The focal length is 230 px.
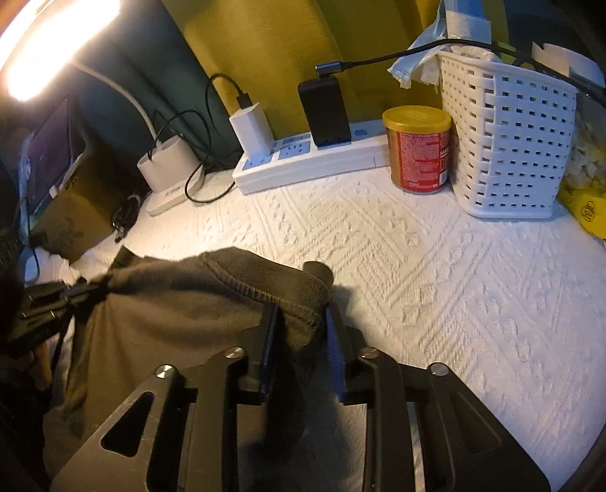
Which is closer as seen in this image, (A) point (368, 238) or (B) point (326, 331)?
(B) point (326, 331)

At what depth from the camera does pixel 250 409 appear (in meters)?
0.10

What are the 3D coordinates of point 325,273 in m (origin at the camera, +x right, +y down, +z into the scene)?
(0.016, 0.015, 0.137)

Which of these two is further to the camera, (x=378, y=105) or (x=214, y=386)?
(x=378, y=105)

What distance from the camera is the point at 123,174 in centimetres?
35.4

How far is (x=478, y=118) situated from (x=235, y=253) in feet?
0.57

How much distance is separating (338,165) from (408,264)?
124 mm

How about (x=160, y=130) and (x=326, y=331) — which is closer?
(x=326, y=331)

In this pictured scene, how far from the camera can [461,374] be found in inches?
3.31

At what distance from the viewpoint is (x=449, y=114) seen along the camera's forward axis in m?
0.14

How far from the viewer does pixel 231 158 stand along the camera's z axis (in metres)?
0.31

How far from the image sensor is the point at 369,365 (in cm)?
7.3

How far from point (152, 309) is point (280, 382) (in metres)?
0.12

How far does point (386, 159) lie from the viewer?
0.20 metres

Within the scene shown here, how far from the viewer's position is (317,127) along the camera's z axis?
20.2 cm

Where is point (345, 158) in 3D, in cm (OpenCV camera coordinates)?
(4.4, -8.6, 21.0)

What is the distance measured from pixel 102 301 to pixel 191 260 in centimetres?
14.0
